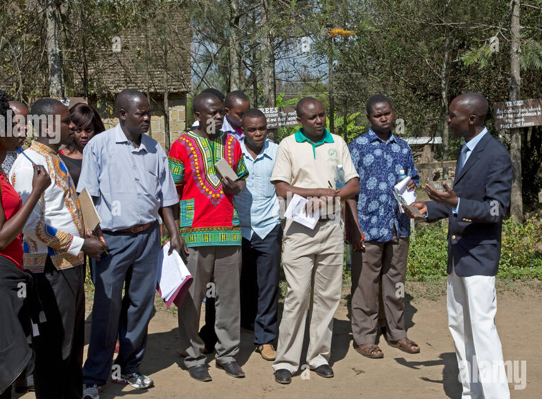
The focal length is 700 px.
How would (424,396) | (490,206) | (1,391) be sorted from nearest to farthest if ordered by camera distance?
(1,391), (490,206), (424,396)

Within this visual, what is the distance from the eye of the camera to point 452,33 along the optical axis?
1760 centimetres

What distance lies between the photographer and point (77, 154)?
6.15 meters

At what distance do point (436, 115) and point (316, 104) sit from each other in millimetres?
14008

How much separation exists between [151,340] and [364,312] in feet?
7.16

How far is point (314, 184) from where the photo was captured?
6.00 meters

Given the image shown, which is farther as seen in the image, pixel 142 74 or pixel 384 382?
pixel 142 74

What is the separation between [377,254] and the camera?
6.68 metres

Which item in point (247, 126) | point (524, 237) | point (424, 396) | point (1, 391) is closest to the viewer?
point (1, 391)

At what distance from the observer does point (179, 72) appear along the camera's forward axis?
652 inches

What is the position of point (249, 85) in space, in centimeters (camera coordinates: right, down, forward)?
(-62, -341, 2126)

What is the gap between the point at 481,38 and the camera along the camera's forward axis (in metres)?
15.6

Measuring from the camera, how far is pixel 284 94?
28.6 m

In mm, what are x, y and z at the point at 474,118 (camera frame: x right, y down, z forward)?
(1416, -560, 4836)

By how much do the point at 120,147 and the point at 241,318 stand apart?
2464 mm

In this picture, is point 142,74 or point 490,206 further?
point 142,74

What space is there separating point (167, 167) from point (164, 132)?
50.9 feet

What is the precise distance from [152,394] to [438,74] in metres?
14.5

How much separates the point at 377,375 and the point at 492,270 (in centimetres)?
182

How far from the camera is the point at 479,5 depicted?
55.4ft

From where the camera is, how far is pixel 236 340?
242 inches

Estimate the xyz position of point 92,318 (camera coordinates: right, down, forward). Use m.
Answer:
(-1.36, 0.91, 5.37)
